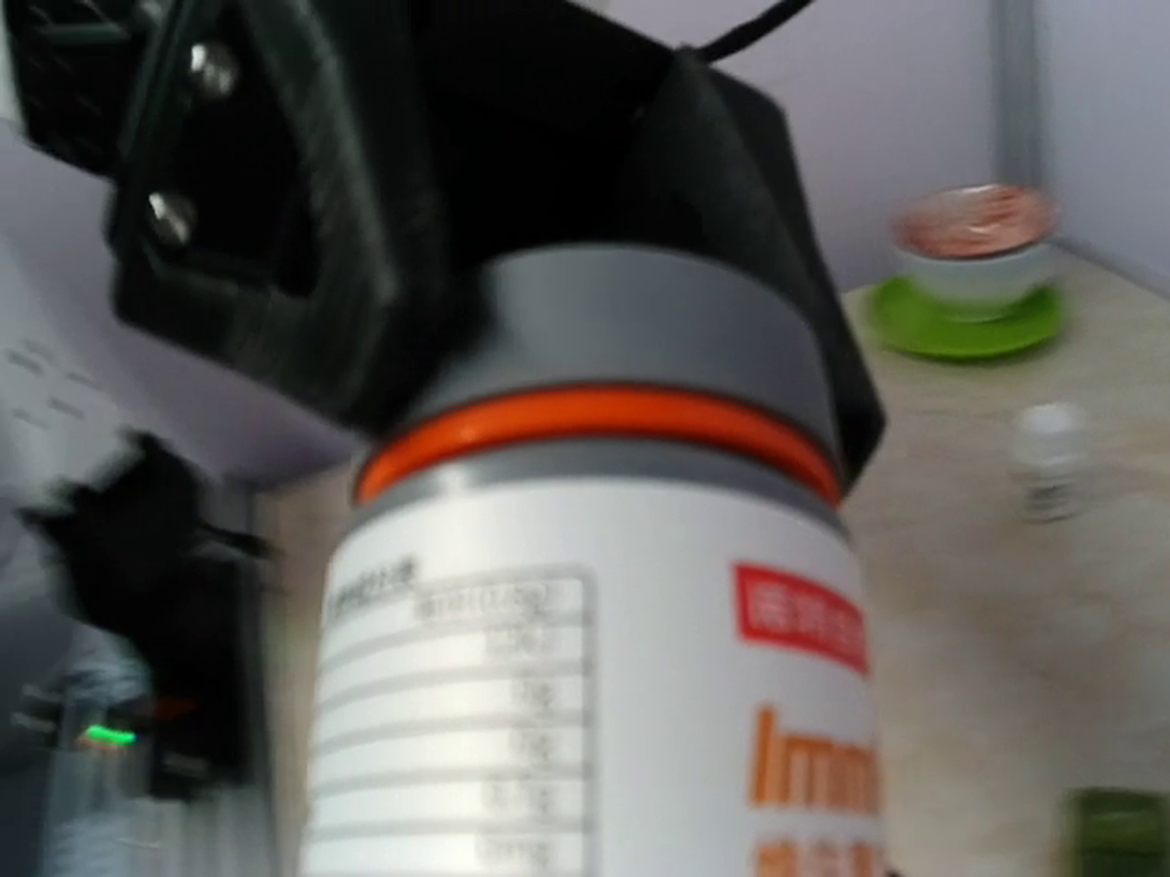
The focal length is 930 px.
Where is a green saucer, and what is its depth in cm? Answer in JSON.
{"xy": [907, 320], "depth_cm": 69.4}
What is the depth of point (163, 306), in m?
0.113
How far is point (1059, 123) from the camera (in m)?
0.764
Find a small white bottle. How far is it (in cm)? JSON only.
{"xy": [1050, 443], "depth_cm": 45.9}
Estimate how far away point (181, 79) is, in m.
0.108
